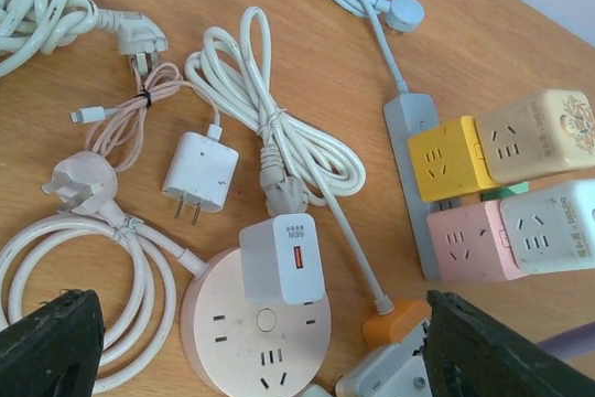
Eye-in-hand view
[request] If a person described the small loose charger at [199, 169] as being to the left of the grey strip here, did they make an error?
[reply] No.
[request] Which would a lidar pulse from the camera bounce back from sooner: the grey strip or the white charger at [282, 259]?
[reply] The white charger.
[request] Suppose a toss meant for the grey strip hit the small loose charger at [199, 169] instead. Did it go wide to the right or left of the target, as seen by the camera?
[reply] Left.
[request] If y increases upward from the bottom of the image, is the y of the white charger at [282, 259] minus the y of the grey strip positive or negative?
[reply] Negative.
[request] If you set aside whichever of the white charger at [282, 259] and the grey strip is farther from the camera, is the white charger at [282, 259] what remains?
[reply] Yes.
